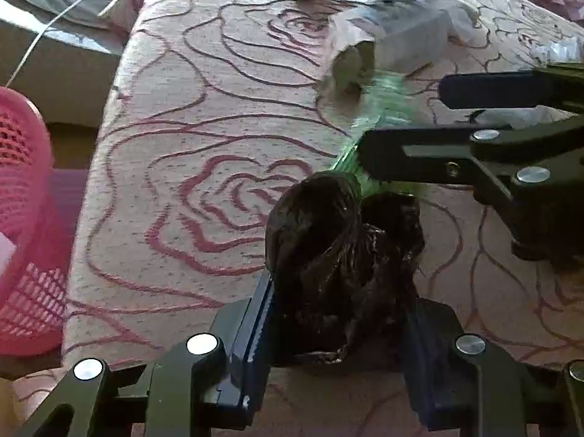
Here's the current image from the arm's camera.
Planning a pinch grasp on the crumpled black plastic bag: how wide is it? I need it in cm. 4.0 centimeters
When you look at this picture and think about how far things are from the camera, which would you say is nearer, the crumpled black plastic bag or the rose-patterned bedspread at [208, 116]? the crumpled black plastic bag
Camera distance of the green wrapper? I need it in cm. 16.2 centimeters
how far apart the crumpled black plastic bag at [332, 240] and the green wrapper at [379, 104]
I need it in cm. 8.8 centimeters
